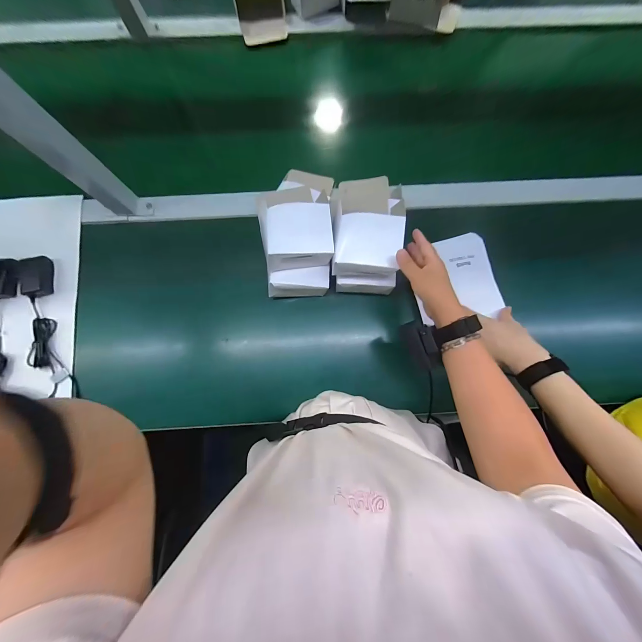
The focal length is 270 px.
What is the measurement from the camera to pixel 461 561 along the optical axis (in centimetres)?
15.5

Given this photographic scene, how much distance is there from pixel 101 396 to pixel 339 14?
3.219 ft

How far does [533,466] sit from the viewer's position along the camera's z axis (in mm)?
289

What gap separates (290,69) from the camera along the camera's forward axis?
0.679 meters

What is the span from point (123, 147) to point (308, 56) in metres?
0.491

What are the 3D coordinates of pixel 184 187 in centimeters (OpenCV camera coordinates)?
(-33.2, -32.2, 65.7)

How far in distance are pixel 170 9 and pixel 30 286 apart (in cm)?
68.3

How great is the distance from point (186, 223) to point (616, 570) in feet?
2.614

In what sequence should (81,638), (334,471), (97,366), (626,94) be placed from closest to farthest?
(81,638) → (334,471) → (97,366) → (626,94)

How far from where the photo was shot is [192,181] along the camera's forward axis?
2.192ft

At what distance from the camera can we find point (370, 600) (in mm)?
144

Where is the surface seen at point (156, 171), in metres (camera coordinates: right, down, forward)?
(-0.366, -0.333, 0.605)

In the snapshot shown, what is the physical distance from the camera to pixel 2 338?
1.637 ft

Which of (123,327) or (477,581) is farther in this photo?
(123,327)

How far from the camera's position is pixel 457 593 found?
144 millimetres

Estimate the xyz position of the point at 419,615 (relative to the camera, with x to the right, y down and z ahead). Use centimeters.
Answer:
(5.0, 15.0, 13.8)

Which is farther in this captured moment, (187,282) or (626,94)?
(626,94)

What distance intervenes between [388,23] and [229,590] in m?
1.008

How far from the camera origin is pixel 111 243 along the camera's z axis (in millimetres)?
524

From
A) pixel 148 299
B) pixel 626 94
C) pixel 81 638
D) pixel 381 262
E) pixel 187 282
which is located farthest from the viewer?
pixel 626 94

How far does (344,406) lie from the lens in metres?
0.373

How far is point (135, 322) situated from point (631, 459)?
2.566ft

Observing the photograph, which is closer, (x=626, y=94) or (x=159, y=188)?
(x=159, y=188)
